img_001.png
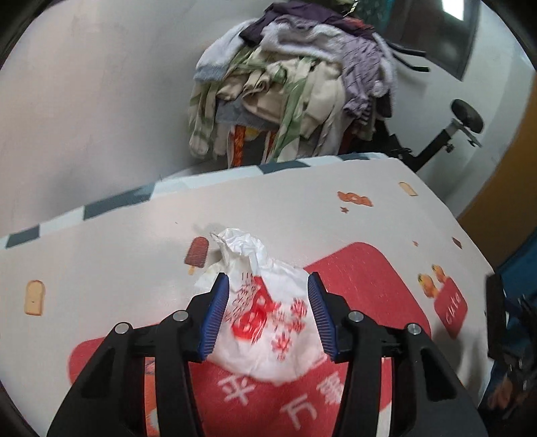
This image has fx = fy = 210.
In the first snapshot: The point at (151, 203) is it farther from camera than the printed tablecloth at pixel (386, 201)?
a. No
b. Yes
a
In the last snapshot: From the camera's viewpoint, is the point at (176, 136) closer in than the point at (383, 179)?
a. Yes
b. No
b
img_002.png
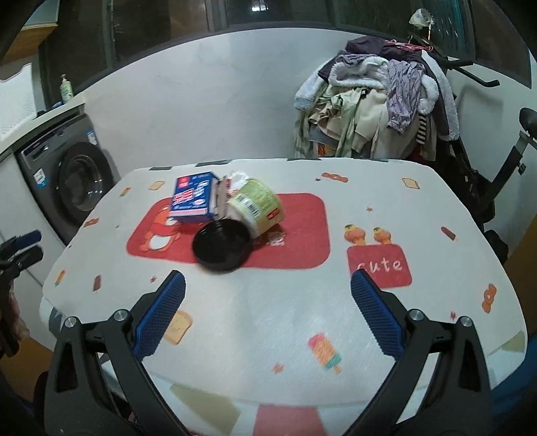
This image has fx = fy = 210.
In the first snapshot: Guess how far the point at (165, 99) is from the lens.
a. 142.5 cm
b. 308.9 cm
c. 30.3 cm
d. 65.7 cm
d
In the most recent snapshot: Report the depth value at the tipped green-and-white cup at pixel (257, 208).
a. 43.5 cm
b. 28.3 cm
b
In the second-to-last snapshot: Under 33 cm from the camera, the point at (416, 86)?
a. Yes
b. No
b
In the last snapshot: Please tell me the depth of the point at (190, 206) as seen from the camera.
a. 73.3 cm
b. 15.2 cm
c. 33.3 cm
c
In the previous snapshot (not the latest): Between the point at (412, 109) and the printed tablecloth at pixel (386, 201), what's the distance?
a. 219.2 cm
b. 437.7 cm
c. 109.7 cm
c
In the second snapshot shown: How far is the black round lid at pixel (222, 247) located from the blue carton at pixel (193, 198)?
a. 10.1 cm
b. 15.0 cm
a
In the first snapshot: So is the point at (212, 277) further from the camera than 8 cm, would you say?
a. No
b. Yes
b
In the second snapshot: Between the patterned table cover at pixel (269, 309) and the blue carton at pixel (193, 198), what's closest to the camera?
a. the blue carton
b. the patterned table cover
b
